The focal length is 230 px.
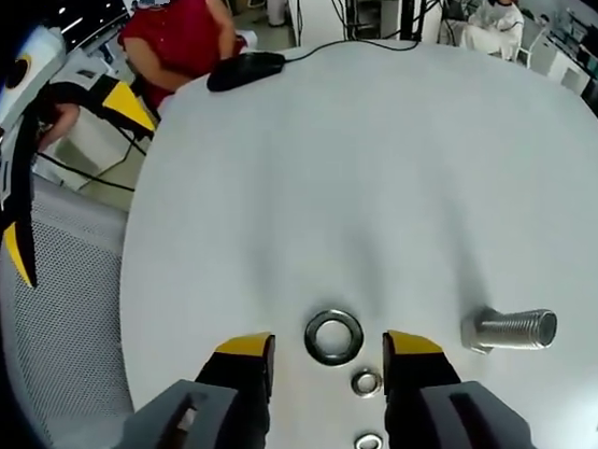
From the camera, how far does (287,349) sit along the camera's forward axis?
0.421 ft

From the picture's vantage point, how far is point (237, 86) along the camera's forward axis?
0.857 feet

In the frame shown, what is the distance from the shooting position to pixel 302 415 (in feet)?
0.353

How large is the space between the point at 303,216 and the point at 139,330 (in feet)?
0.586

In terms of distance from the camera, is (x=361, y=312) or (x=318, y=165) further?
(x=318, y=165)

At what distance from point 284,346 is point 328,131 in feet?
0.580

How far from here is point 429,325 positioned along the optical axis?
0.116 meters

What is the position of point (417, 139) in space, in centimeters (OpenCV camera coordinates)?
(10.5, -7.8, 17.5)

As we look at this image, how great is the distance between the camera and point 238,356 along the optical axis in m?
0.077

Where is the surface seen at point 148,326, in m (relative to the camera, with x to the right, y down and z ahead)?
(-0.132, 0.085, 0.152)

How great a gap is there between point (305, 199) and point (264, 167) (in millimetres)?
51

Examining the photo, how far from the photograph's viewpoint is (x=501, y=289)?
111mm

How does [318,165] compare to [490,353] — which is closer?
[490,353]

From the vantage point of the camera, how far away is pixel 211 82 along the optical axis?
257mm

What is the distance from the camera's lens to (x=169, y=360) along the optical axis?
13.7 cm

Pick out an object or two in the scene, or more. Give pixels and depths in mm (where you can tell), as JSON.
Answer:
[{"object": "large washer", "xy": [314, 338], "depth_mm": 127}, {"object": "upright bolt", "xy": [510, 330]}]

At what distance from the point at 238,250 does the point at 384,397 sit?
0.468 ft

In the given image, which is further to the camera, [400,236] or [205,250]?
[205,250]
